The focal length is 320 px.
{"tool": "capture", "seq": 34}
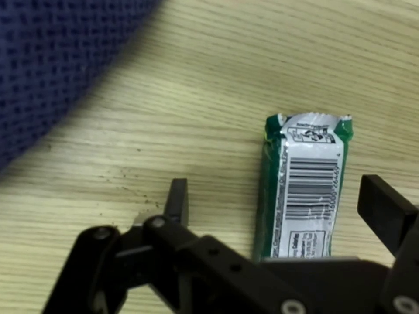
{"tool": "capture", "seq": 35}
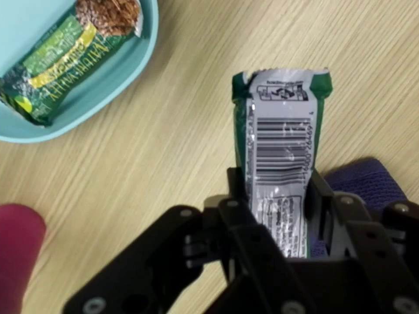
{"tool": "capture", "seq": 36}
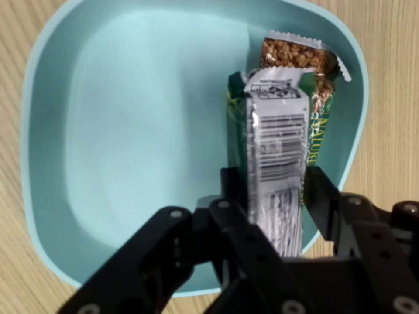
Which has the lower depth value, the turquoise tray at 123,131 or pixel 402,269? pixel 402,269
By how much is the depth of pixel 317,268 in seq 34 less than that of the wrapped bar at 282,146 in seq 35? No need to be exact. 6 cm
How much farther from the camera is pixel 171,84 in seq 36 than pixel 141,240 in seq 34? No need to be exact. 7 cm
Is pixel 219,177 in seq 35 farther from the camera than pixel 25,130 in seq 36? yes
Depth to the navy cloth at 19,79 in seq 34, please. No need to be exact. roughly 10 cm
